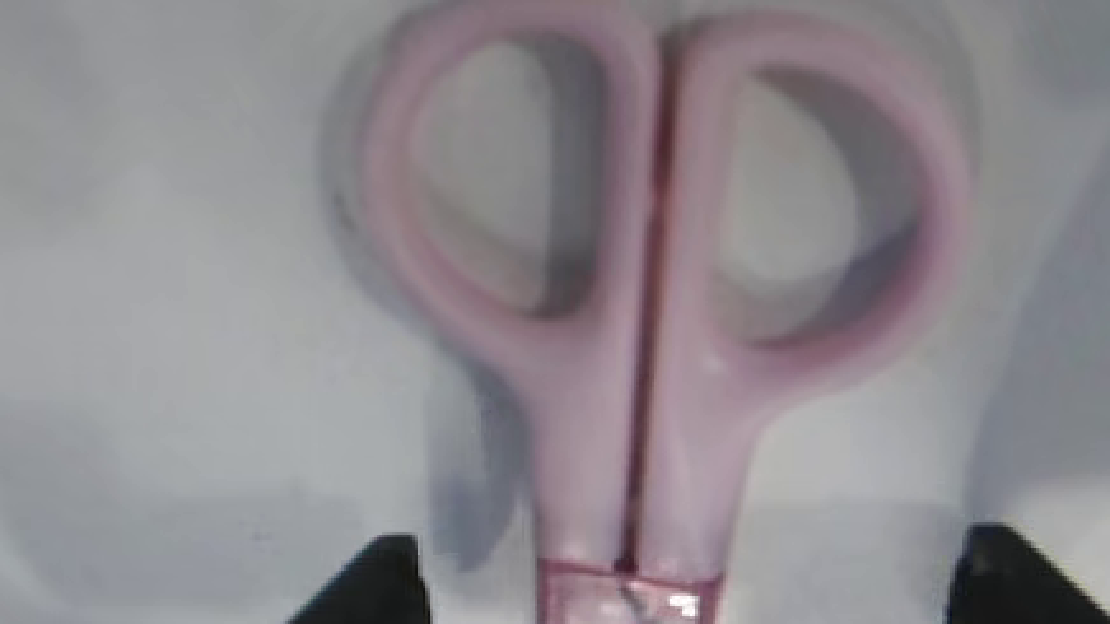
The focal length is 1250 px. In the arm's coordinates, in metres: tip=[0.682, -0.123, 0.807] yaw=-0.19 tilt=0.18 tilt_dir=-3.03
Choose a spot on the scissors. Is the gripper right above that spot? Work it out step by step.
Scissors: pixel (635, 416)
Going straight down, the gripper lands at: (680, 567)
Error right in the picture ≈ -0.004 m
Error up in the picture ≈ 0.019 m
Picture right, in the arm's axes = (cos(yaw), sin(yaw)) = (cos(-0.19), sin(-0.19)) = (0.982, -0.189)
Picture up, in the arm's axes = (-sin(yaw), cos(yaw)) = (0.189, 0.982)
Move = error right × picture right + error up × picture up = -0.004 × (0.982, -0.189) + 0.019 × (0.189, 0.982) = (0.000, 0.019) m
New position = tip + move = (0.682, -0.123) + (0.000, 0.019) = (0.682, -0.104) m
Distance to move = √(0.000² + 0.019²) = 0.019 m
Lined up (within 0.02 m)? 0.019 < 0.02, so yes
